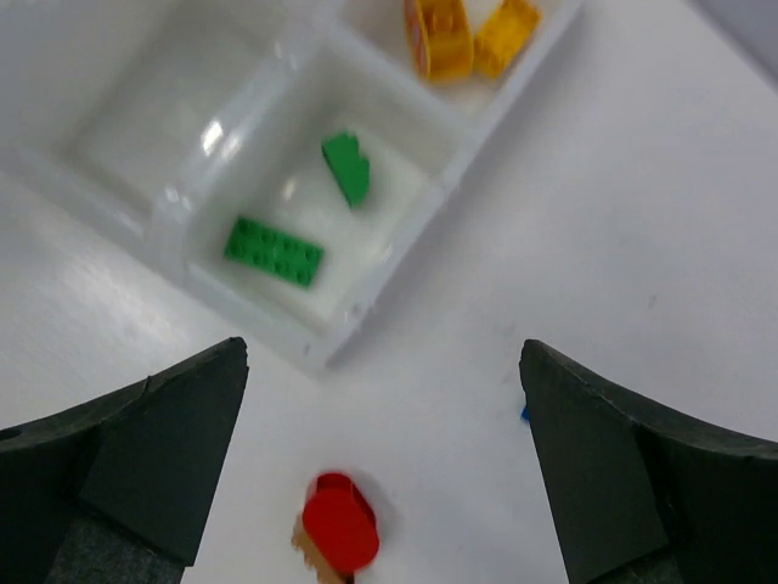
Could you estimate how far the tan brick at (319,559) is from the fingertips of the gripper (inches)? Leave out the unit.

10

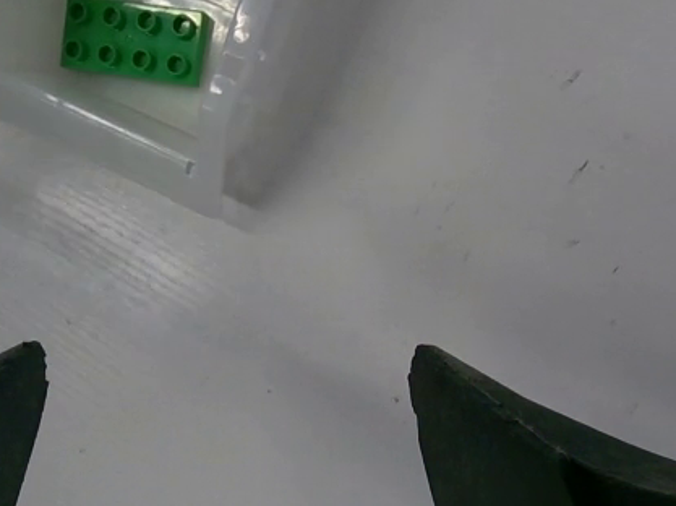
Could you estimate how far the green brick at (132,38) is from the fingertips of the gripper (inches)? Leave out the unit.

7

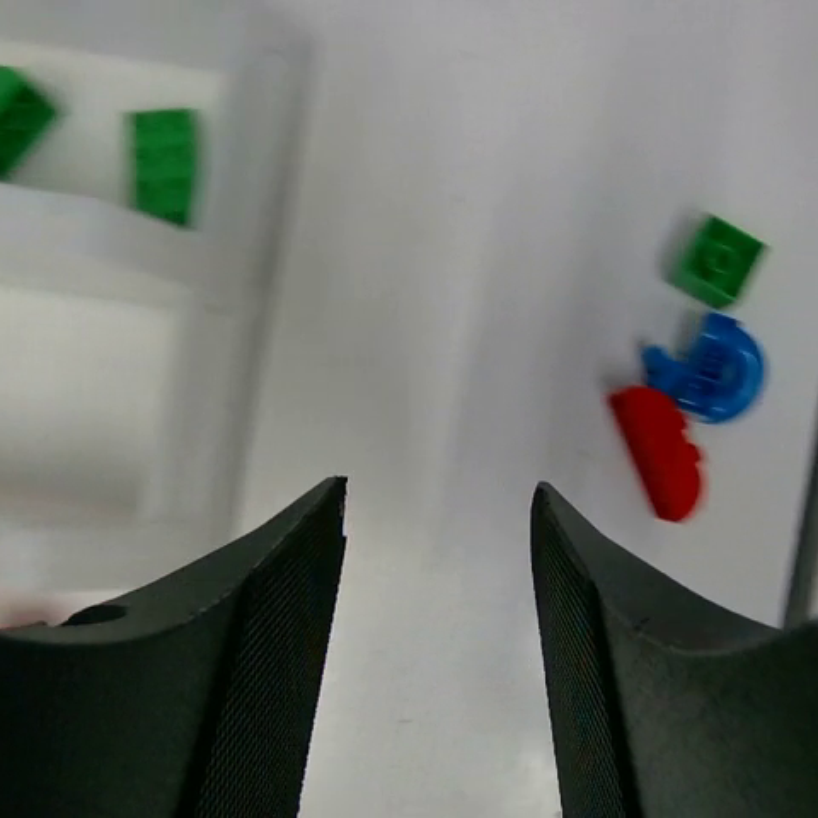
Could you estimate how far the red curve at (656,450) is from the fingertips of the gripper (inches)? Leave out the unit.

7

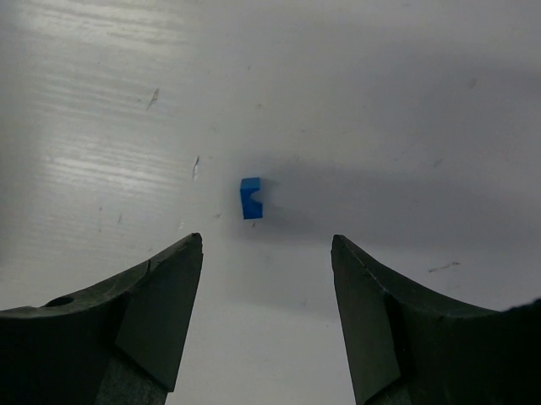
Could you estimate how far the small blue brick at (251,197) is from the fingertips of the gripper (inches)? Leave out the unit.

1

